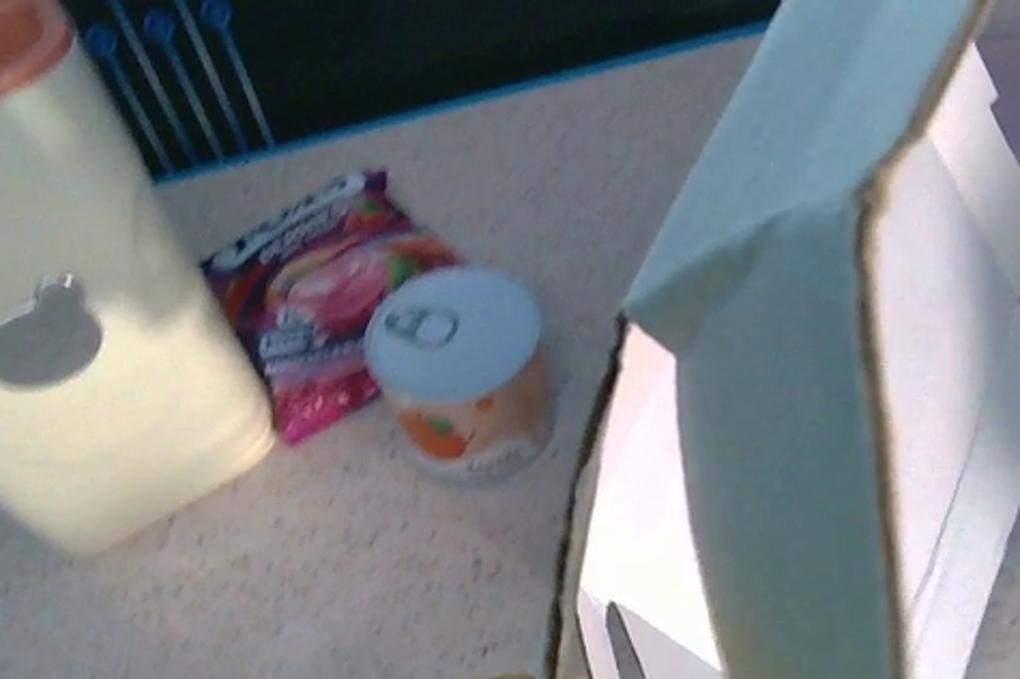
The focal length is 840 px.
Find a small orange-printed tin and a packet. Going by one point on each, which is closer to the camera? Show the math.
Small orange-printed tin: at (454, 340), depth ≈ 34.9 cm
Packet: at (301, 282), depth ≈ 42.2 cm
Compare the depths: 34.9 < 42.2
Answer: small orange-printed tin
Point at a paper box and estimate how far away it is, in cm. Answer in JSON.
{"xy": [808, 469], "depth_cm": 6.0}
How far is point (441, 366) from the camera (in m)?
0.342
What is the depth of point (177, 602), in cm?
36.0
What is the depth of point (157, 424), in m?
0.349
